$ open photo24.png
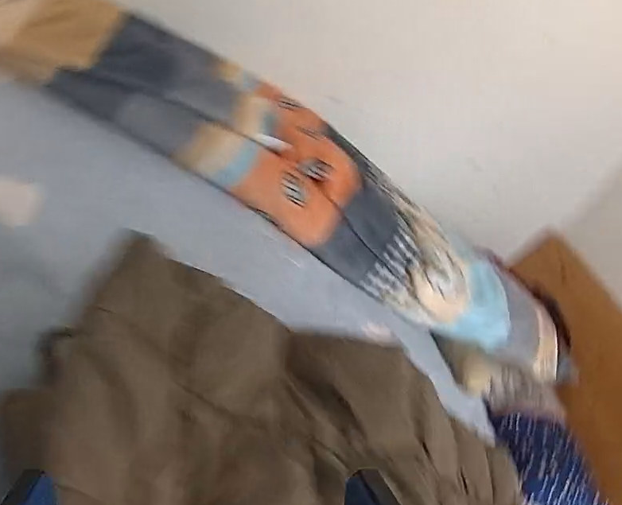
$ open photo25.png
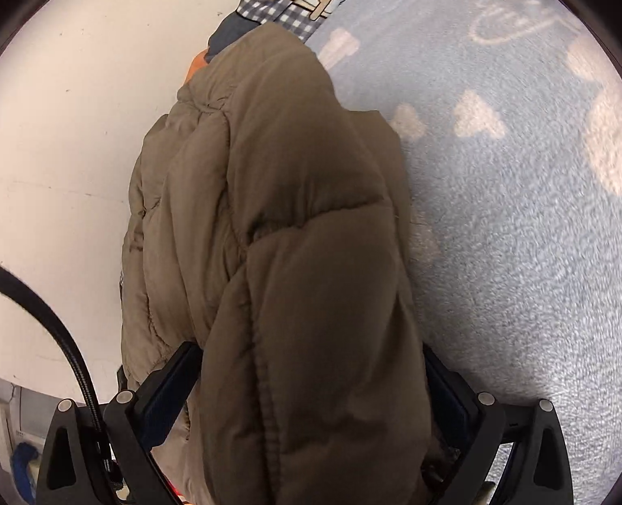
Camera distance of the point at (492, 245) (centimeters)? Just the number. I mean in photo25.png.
7.4
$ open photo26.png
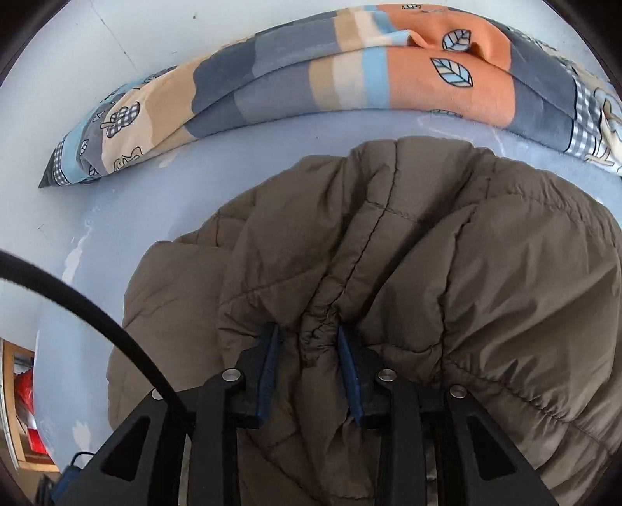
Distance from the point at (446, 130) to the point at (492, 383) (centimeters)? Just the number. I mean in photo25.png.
11.1
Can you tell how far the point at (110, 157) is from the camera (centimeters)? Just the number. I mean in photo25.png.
83.4
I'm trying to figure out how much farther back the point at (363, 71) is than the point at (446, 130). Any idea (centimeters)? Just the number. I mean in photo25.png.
6.7
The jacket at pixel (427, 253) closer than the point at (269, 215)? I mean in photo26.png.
Yes
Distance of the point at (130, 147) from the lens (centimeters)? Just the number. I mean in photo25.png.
83.1
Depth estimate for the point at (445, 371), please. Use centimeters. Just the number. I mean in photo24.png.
91.6
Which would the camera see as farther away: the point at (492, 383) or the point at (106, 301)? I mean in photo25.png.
point at (106, 301)
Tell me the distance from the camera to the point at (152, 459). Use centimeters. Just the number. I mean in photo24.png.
18.5
